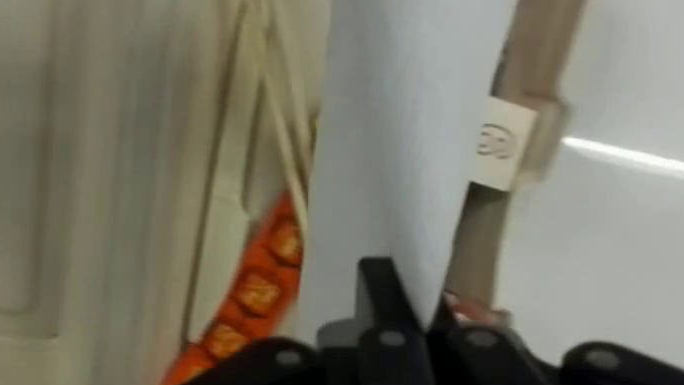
Estimate the true distance between the spot at pixel (175, 239) and the spot at pixel (478, 262).
A: 0.057 m
B: 0.262 m
C: 0.026 m
D: 0.122 m
D
How far does the spot at pixel (62, 193) lie from the point of view of this shot?
A: 0.520 m
B: 0.172 m
C: 0.299 m
D: 0.905 m
C
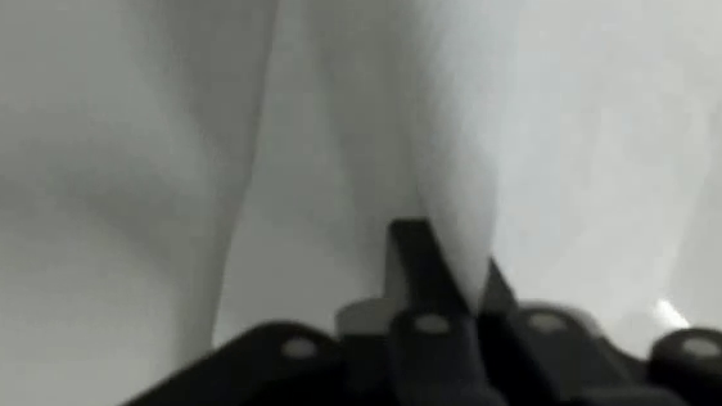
Estimate the true distance between the spot at pixel (90, 143) and the spot at pixel (161, 117).
A: 0.053 m
B: 0.028 m
C: 0.015 m
C
How far does the spot at pixel (644, 32) lie from the point of view of this shot?
A: 0.816 m
B: 0.376 m
C: 0.174 m
D: 1.769 m
C
